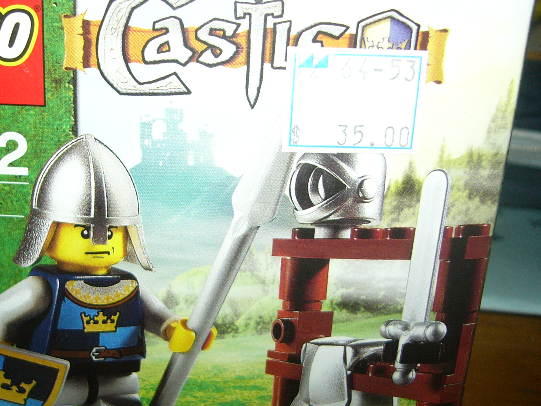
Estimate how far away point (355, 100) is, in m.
0.134
